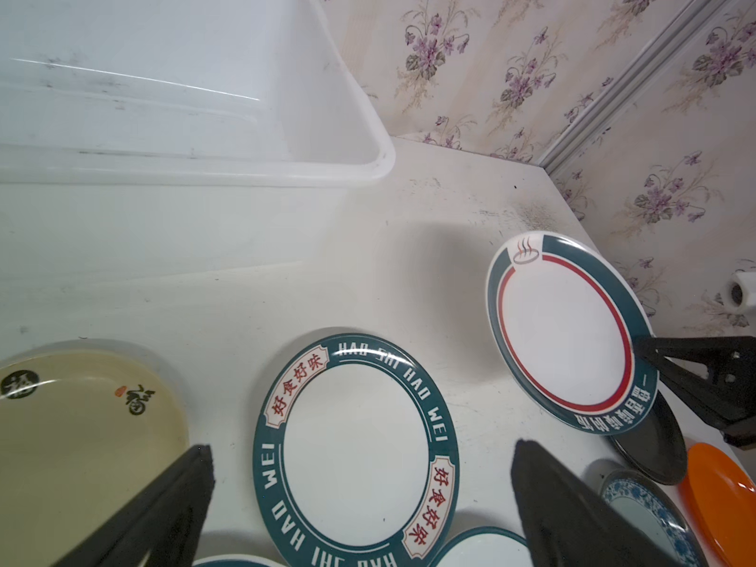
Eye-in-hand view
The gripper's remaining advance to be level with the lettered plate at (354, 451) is 4.6 in.
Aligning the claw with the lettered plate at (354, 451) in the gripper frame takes 0.4 in to the left and 6.1 in down.
